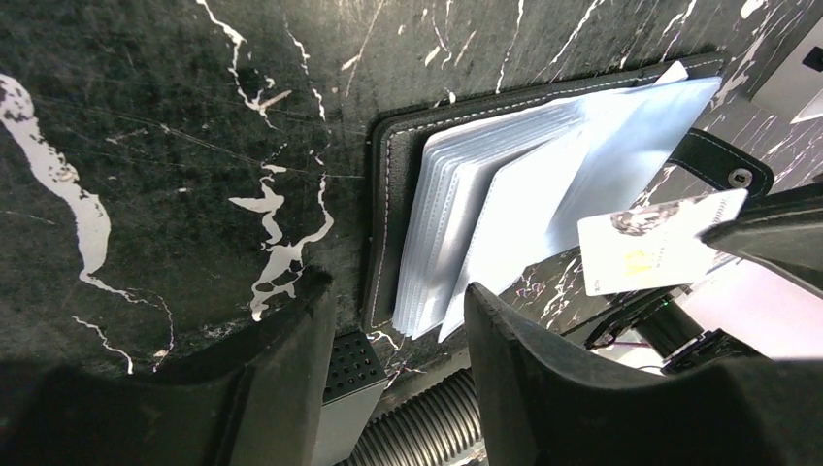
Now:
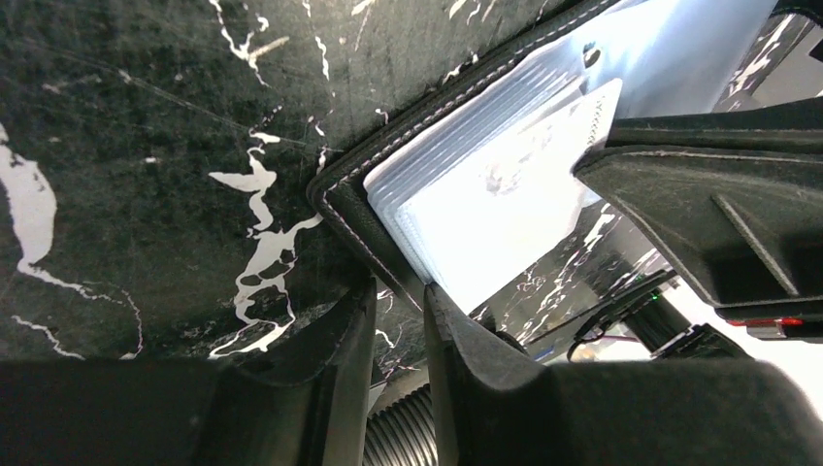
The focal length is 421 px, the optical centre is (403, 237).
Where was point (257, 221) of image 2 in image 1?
[269, 237]
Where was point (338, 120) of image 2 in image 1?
[334, 152]
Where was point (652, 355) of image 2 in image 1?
[665, 360]
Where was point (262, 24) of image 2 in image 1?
[269, 83]
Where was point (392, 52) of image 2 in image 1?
[378, 96]
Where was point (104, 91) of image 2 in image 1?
[149, 140]
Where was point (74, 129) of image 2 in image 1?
[126, 169]
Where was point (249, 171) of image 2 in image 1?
[262, 195]
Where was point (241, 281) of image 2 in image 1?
[256, 287]
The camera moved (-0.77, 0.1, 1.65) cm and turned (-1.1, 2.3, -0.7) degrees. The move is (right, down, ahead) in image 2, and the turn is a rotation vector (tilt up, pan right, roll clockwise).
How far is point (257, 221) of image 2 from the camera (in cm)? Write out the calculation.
Match in image 1: (269, 237)
Lens distortion: small
Corrected for the turn = (269, 237) rotated by (1.1, -2.3, 0.7) degrees = (250, 227)
Shift in x = 250 - 257 = -7 px, too small to triangulate
Estimated depth ~ 10.0 cm
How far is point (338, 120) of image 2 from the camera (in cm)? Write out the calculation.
Match in image 1: (334, 152)
Lens distortion: small
Corrected for the turn = (334, 152) rotated by (1.1, -2.3, 0.7) degrees = (317, 142)
Shift in y = 142 - 120 = 22 px
Pixels from centre = 142 - 237 = -95 px
Depth = (focal length * move down - pixels from centre * move ahead) / shift = (421 * 0.1 - (-95) * 1.65) / 22 = (42.1 - (-156.75)) / 22 = 198.85 / 22 = 9.0 cm
